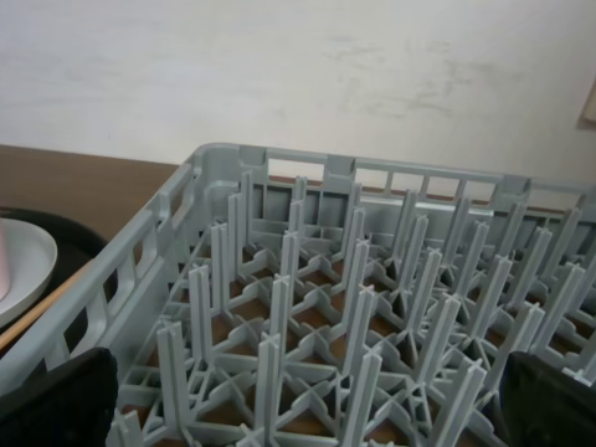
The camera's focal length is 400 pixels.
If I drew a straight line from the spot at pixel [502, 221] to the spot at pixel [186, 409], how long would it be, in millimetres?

Around 376 mm.

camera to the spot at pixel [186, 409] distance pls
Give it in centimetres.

Around 24.4 cm.

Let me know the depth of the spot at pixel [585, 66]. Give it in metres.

Around 0.506 m.

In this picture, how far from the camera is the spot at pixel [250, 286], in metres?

Around 0.355 m.

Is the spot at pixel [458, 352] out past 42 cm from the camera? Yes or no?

No.

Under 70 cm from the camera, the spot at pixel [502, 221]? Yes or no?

Yes.

